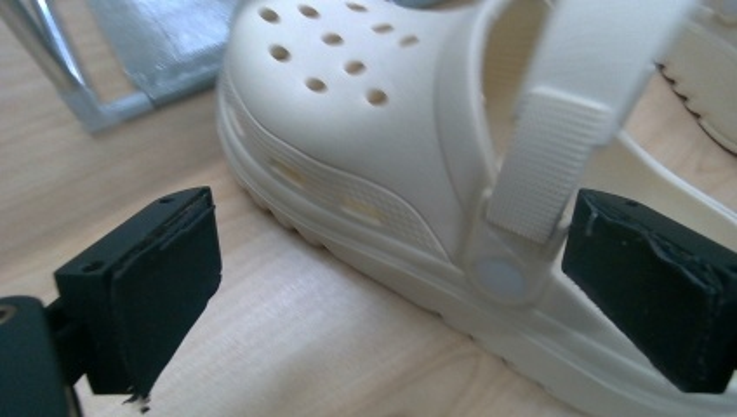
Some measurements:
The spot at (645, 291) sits 2.7in from the camera.
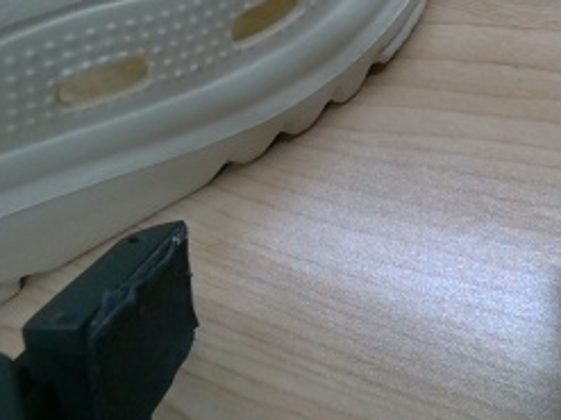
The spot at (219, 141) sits 4.7in from the camera.
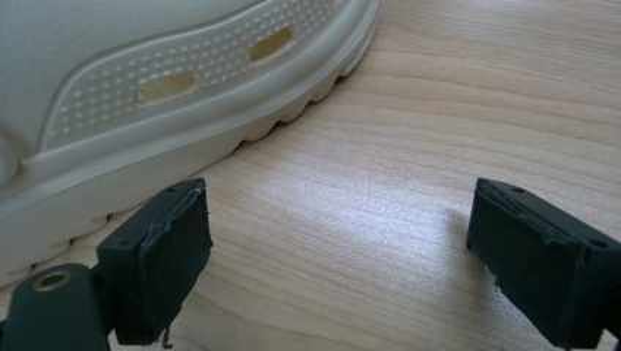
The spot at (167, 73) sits 3.6in from the camera.
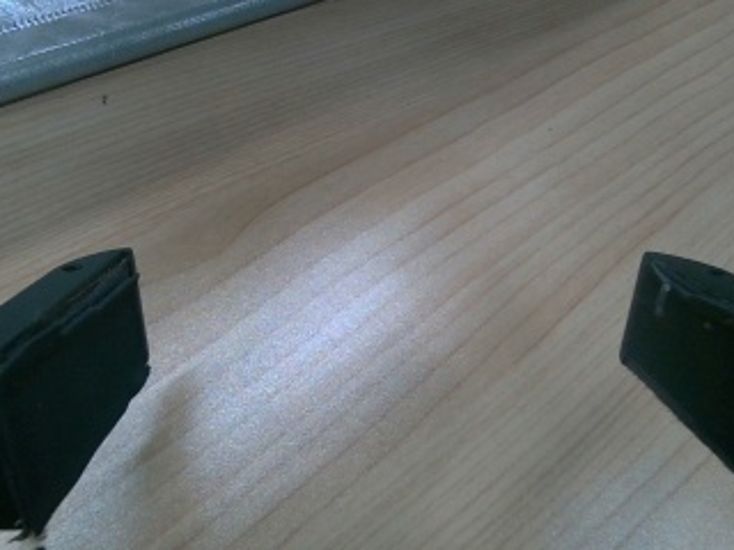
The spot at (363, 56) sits 7.2in from the camera.
